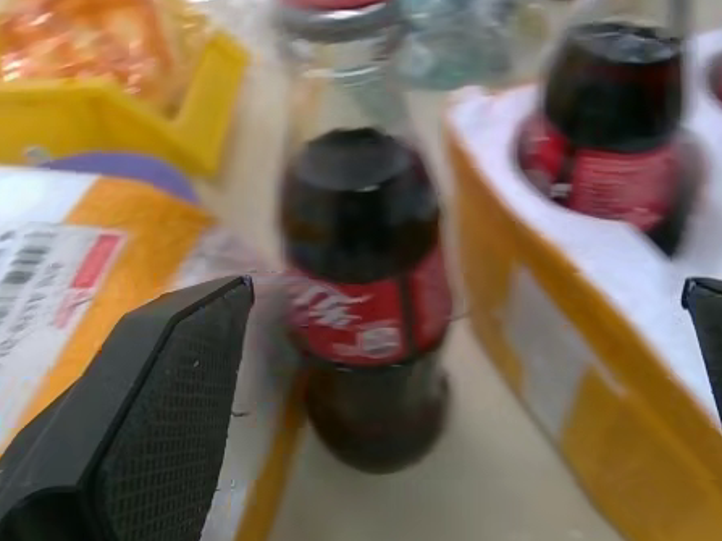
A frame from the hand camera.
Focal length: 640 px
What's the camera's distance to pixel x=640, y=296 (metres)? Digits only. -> 0.170
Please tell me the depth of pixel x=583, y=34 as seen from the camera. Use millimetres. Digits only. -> 182
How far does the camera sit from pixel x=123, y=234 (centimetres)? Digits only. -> 21.2
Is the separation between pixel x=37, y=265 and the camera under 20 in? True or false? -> True
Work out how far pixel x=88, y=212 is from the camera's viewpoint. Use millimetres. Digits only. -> 220
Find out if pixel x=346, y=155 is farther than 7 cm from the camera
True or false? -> True
